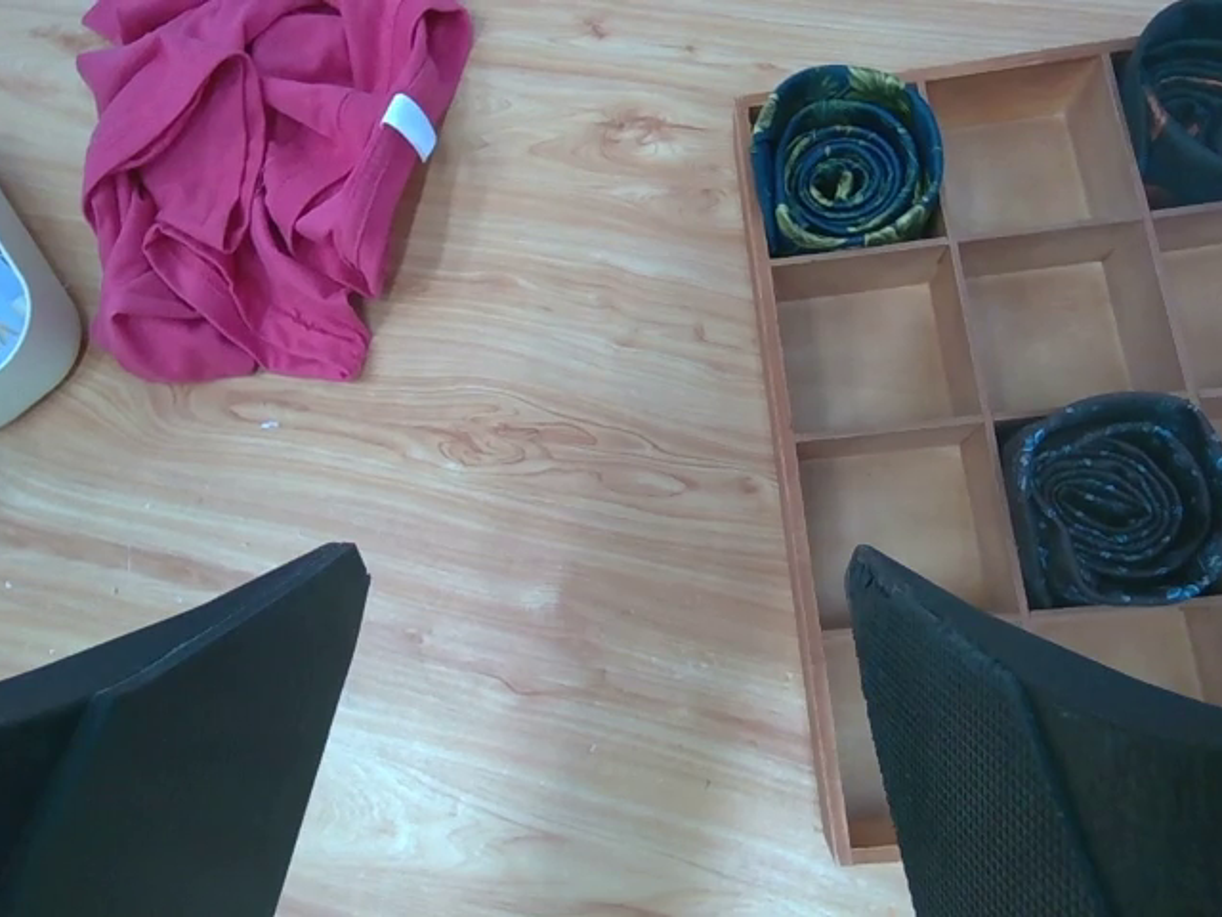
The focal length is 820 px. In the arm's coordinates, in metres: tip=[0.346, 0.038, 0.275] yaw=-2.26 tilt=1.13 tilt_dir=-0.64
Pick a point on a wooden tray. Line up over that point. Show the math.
Wooden tray: at (1072, 295)
Where the gripper would land: (681, 630)
Offset right in the picture ≈ 0.193 m
Offset up in the picture ≈ 0.157 m
Picture right, in the arm's axes = (cos(yaw), sin(yaw)) = (cos(-2.26), sin(-2.26)) = (-0.636, -0.772)
Picture up, in the arm's axes = (-sin(yaw), cos(yaw)) = (0.772, -0.636)
Move = offset right × picture right + offset up × picture up = 0.193 × (-0.636, -0.772) + 0.157 × (0.772, -0.636) = (-0.002, -0.249) m
New position = tip + move = (0.346, 0.038) + (-0.002, -0.249) = (0.344, -0.211) m
Length of the move = √((-0.002)² + (-0.249)²) = 0.249 m
Lined up already (within 0.02 m)? 0.249 ≥ 0.02, so no
